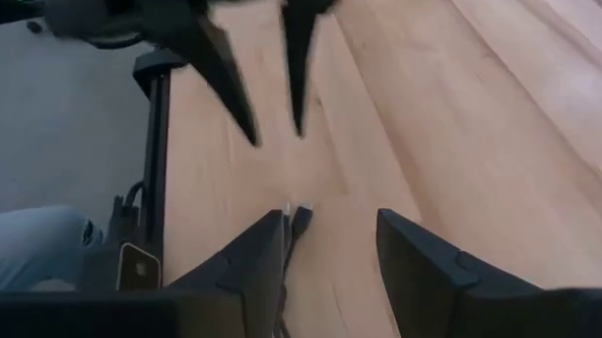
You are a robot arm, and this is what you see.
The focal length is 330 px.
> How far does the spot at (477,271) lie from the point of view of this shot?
About 2.6 in.
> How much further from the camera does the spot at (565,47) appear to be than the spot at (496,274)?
About 10.1 in.
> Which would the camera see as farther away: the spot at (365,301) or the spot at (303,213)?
The spot at (303,213).
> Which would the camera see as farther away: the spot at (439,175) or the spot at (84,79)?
The spot at (84,79).
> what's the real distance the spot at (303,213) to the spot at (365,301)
About 3.0 in.
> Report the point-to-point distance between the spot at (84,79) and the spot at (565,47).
About 76.1 in.
